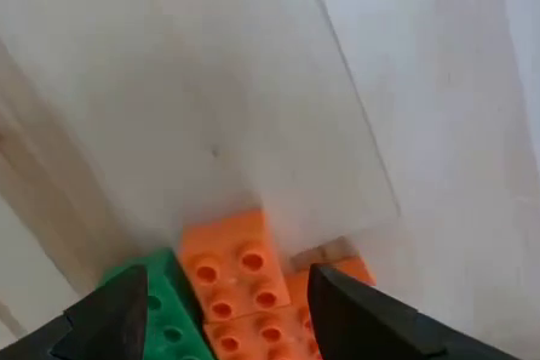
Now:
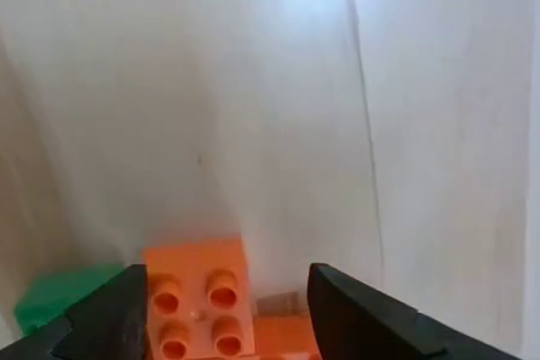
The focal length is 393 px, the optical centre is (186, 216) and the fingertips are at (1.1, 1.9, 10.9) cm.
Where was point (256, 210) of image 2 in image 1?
[271, 183]
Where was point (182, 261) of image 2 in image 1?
[212, 239]
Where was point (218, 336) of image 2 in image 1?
[256, 294]
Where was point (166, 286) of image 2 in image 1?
[203, 261]
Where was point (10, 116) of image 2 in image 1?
[56, 148]
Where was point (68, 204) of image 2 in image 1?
[116, 206]
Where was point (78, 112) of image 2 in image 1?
[106, 132]
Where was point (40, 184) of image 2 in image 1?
[91, 195]
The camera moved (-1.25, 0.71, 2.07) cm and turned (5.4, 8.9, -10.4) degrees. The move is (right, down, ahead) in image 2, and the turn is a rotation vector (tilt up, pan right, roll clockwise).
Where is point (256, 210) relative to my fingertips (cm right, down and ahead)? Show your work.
Match in image 1: (271, 183)
Lens distortion: small
With the camera's turn undone = (271, 183) rotated by (-5.4, -8.9, 10.4) degrees = (210, 230)
Disparity in x = 210 - 256 = -46 px
Pixels from centre = 210 - 186 = 24 px
Depth = (focal length · move right - pixels from centre · move ahead) / disparity = (393 · (-1.25) - 24 · 2.07) / (-46) = (-491.25 - 49.68) / (-46) = -540.93 / (-46) = 11.8 cm
Right of the camera = (x - centre x) · depth / focal length = (256 - 186) · 11.8 / 393 = 2.1 cm
Down from the camera = (y - centre y) · depth / focal length = (210 - 216) · 11.8 / 393 = -0.2 cm
From the fingertips = (right, down, depth) - fingertips = (2.1, -0.2, 11.8) - (1.1, 1.9, 10.9) = (1.0, -2.1, 0.9) cm
Between the fingers? no
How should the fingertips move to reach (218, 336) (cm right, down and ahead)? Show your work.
Match in image 1: (256, 294)
Lens distortion: small
With the camera's turn undone = (256, 294) rotated by (-5.4, -8.9, 10.4) degrees = (177, 338)
Disparity in x = 177 - 218 = -41 px
Pixels from centre = 177 - 186 = -9 px
Depth = (focal length · move right - pixels from centre · move ahead) / disparity = (393 · (-1.25) - (-9) · 2.07) / (-41) = (-491.25 - (-18.63)) / (-41) = -472.62 / (-41) = 11.5 cm
Right of the camera = (x - centre x) · depth / focal length = (218 - 186) · 11.5 / 393 = 0.9 cm
Down from the camera = (y - centre y) · depth / focal length = (336 - 216) · 11.5 / 393 = 3.5 cm
From the fingertips = (right, down, depth) - fingertips = (0.9, 3.5, 11.5) - (1.1, 1.9, 10.9) = (-0.2, 1.6, 0.6) cm
Between the fingers? maybe
